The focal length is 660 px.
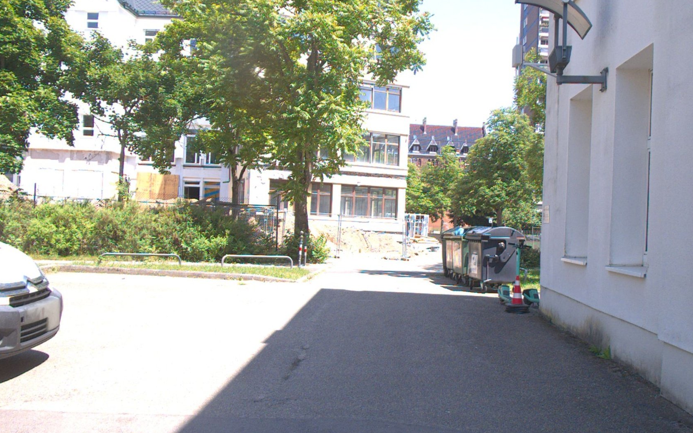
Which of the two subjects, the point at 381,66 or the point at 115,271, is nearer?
the point at 115,271

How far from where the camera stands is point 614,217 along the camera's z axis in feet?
25.4

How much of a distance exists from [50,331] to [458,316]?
245 inches

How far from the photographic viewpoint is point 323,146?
23.1 m

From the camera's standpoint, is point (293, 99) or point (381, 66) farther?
point (381, 66)

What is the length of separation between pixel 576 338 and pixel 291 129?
14246 millimetres

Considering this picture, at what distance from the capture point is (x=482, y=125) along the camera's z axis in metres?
64.1

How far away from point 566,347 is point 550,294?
2674mm

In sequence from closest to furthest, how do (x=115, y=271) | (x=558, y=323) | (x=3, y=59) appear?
(x=558, y=323), (x=115, y=271), (x=3, y=59)

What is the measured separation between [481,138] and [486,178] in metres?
5.81

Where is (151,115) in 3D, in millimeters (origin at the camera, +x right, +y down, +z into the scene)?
(-6648, -3283, 22973)

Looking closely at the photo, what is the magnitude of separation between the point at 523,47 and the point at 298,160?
12.5 m

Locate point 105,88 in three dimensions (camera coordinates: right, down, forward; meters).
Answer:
(-7.63, -3.86, 21.34)

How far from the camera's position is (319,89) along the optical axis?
77.0 ft

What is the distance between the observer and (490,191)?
61956mm

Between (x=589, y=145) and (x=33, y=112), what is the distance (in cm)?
1780

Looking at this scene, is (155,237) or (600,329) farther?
(155,237)

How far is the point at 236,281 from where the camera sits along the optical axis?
1518 cm

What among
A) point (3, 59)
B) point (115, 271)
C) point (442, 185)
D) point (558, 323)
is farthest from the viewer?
point (442, 185)

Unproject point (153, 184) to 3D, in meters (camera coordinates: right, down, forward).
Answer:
(-15.92, -2.56, 55.61)

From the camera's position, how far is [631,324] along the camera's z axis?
7.12m

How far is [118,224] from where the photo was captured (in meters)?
20.7

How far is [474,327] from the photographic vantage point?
9.50m
